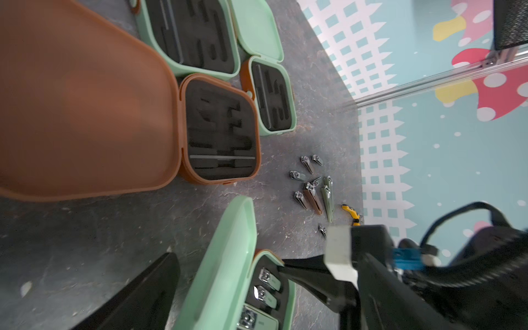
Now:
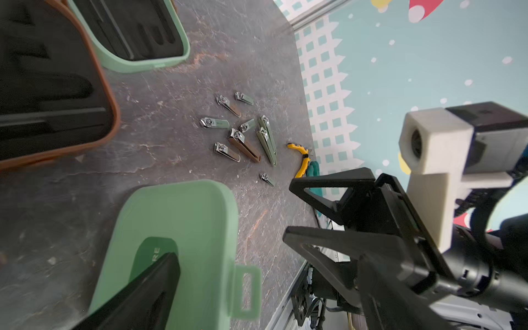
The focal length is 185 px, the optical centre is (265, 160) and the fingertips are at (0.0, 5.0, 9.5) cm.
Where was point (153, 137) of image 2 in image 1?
[265, 178]
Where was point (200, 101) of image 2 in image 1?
[292, 158]
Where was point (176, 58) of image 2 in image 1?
[288, 130]
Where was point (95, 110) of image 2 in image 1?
[251, 158]
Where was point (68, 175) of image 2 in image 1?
[229, 192]
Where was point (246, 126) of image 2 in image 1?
[317, 182]
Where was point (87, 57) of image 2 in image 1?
[255, 128]
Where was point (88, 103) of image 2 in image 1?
[249, 154]
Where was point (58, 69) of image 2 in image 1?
[243, 133]
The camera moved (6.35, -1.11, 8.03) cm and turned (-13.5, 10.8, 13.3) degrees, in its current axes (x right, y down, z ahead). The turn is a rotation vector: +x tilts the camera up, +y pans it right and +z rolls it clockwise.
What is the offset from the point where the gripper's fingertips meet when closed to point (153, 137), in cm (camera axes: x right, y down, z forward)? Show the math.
Match in image 1: (265, 178)
Lens distortion: small
Without the rotation = (265, 178) rotated by (13.5, -10.8, -13.3) degrees = (229, 138)
Disparity in x = 229 - 153 = 76 px
Pixels from centre = 229 - 265 = -36 px
Depth = (focal length * move right - pixels from centre * move ahead) / disparity = (185 * 6.35 - (-36) * 8.03) / 76 = (1174.75 - (-289.08)) / 76 = 1463.83 / 76 = 19.3 cm
Right of the camera = (x - centre x) * depth / focal length = (153 - 265) * 19.3 / 185 = -11.7 cm
Down from the camera = (y - centre y) * depth / focal length = (137 - 160) * 19.3 / 185 = -2.4 cm
From the fingertips = (right, down, depth) - fingertips = (-11.7, -2.4, 19.3) - (0.0, 5.0, 9.5) = (-11.7, -7.4, 9.8) cm
If I closed now, would that point be between the fingertips? no
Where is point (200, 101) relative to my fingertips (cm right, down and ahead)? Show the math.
Match in image 1: (292, 158)
Lens distortion: small
Without the rotation = (292, 158) rotated by (13.5, -10.8, -13.3) degrees = (251, 112)
Disparity in x = 251 - 200 = 51 px
Pixels from centre = 251 - 265 = -14 px
Depth = (focal length * move right - pixels from centre * move ahead) / disparity = (185 * 6.35 - (-14) * 8.03) / 51 = (1174.75 - (-112.42)) / 51 = 1287.17 / 51 = 25.2 cm
Right of the camera ≈ -8.9 cm
Down from the camera ≈ -7.5 cm
From the fingertips = (right, down, depth) - fingertips = (-8.9, -7.5, 25.2) - (0.0, 5.0, 9.5) = (-8.9, -12.5, 15.7) cm
If I closed now, would that point be between the fingertips? no
